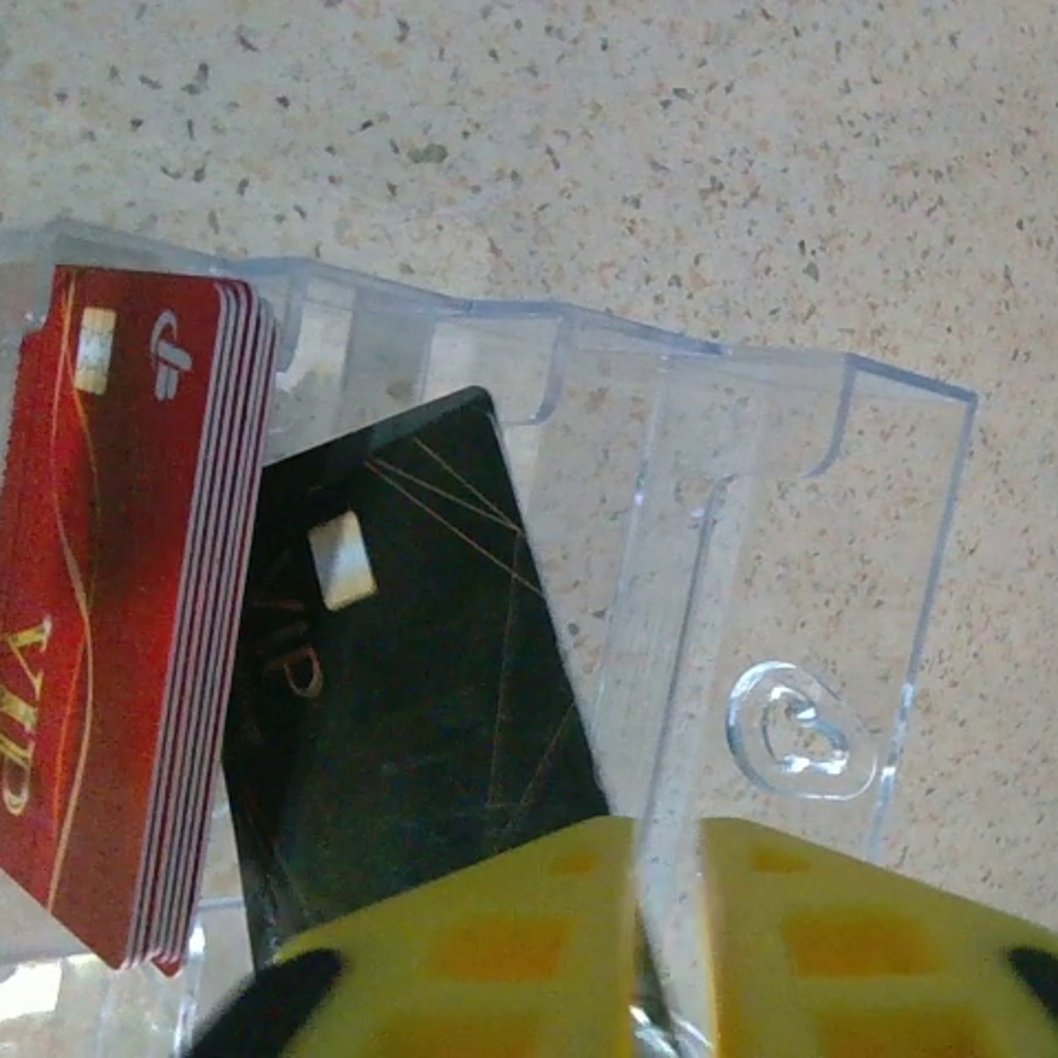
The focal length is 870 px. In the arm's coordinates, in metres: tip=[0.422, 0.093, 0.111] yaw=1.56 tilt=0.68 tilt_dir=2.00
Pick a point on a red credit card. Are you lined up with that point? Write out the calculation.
Red credit card: pixel (120, 457)
Where the gripper would land if lowered vertically: (605, 812)
Error right in the picture: about -0.042 m
Error up in the picture: about 0.043 m
Picture right, in the arm's axes = (cos(yaw), sin(yaw)) = (cos(1.56), sin(1.56)) = (0.011, 1.000)
Picture up, in the arm's axes = (-sin(yaw), cos(yaw)) = (-1.000, 0.011)
Move = error right * picture right + error up * picture up = -0.042 * (0.011, 1.000) + 0.043 * (-1.000, 0.011) = (-0.043, -0.042) m
New position = tip + move = (0.422, 0.093) + (-0.043, -0.042) = (0.379, 0.051) m
Length of the move = sqrt((-0.043)^2 + (-0.042)^2) = 0.060 m
Lined up (within 0.02 m)? 0.060 >= 0.02, so no
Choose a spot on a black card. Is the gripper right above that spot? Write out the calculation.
Black card: pixel (404, 732)
Where the gripper would land if lowered vertically: (605, 812)
Error right in the picture: about -0.017 m
Error up in the picture: about 0.009 m
Picture right, in the arm's axes = (cos(yaw), sin(yaw)) = (cos(1.56), sin(1.56)) = (0.011, 1.000)
Picture up, in the arm's axes = (-sin(yaw), cos(yaw)) = (-1.000, 0.011)
Move = error right * picture right + error up * picture up = -0.017 * (0.011, 1.000) + 0.009 * (-1.000, 0.011) = (-0.009, -0.017) m
New position = tip + move = (0.422, 0.093) + (-0.009, -0.017) = (0.413, 0.076) m
Length of the move = sqrt((-0.009)^2 + (-0.017)^2) = 0.019 m
Lined up (within 0.02 m)? 0.019 < 0.02, so yes
